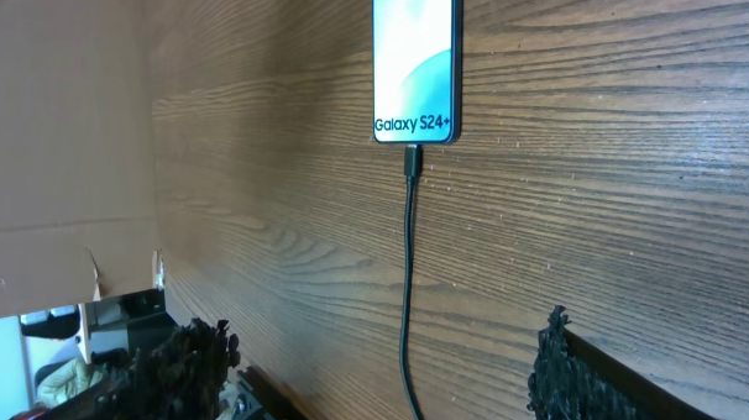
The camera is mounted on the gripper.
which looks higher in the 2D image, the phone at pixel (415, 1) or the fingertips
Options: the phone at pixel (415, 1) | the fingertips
the phone at pixel (415, 1)
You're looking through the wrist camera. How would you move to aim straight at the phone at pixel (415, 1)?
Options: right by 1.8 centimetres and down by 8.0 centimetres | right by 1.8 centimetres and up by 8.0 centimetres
right by 1.8 centimetres and up by 8.0 centimetres
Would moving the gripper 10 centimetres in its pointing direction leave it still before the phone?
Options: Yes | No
Yes
